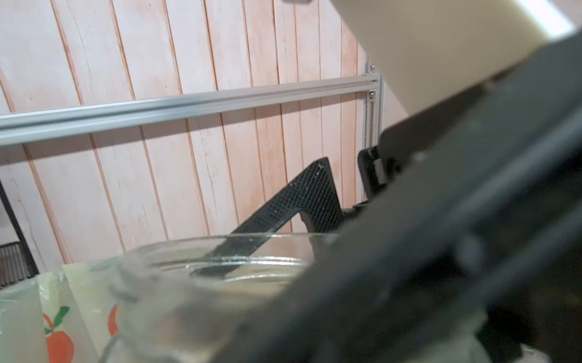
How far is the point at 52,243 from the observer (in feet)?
1.438

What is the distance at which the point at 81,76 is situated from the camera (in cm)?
44.6

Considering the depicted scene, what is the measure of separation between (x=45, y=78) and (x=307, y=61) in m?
0.444

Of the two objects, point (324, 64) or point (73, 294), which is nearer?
point (73, 294)

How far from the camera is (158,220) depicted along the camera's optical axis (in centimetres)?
53.1

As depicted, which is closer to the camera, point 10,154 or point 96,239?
point 10,154

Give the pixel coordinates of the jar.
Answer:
(166,318)

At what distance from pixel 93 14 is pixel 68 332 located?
377mm

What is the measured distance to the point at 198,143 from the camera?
22.12 inches

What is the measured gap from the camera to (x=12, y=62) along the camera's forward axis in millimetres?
400

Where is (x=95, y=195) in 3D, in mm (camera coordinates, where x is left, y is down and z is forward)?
(275, 21, 470)

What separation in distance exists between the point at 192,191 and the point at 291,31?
34.4cm

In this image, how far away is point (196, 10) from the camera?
535 millimetres

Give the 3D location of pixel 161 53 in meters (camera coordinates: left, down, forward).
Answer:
(0.191, -0.175, 0.507)

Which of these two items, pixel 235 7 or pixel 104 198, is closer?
pixel 104 198

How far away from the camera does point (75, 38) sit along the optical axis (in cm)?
43.7

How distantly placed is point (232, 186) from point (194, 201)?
0.077m

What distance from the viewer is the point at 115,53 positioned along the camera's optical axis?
1.540 feet
